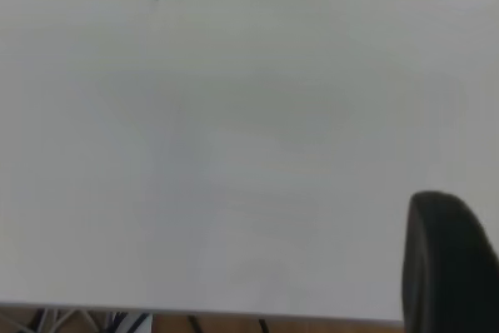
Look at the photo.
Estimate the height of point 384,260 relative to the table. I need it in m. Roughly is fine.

0.00 m

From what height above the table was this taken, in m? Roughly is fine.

0.46 m

